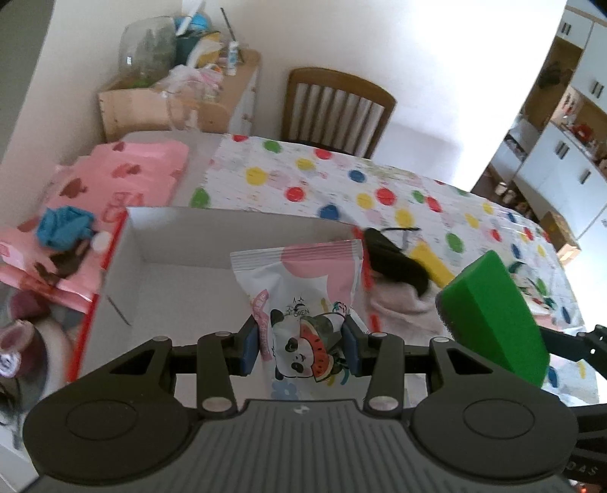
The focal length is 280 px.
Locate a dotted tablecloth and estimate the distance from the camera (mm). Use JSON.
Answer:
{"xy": [342, 182], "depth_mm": 549}

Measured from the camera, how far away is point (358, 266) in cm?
15.5

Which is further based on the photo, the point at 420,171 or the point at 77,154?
the point at 420,171

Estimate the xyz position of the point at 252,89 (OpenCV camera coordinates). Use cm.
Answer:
(-17.8, -59.7, 90.8)

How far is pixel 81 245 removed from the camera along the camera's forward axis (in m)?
0.334

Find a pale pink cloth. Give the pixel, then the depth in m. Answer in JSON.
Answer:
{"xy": [402, 303], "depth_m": 0.353}

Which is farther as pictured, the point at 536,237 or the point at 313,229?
the point at 536,237

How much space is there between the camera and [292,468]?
41 mm

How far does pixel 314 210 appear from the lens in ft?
1.594

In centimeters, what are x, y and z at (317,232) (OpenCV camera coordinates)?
(2.0, -2.4, 33.7)

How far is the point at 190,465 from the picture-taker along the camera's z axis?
4.0cm

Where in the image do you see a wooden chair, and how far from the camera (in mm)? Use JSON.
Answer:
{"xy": [334, 110], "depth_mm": 1112}

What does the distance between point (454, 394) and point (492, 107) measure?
59.99 inches

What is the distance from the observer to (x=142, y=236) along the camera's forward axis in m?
0.319

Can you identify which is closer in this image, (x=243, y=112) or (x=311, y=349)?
(x=311, y=349)

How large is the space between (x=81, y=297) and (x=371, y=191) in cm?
53.3

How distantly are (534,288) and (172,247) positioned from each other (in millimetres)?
685

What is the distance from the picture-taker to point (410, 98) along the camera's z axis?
106.6 cm

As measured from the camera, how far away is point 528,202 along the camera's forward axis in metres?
1.985

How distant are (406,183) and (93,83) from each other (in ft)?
2.562

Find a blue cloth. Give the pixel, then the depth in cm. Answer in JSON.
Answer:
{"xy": [63, 226], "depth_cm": 31.5}

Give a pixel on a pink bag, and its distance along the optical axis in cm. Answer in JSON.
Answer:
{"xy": [125, 171], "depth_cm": 43.3}
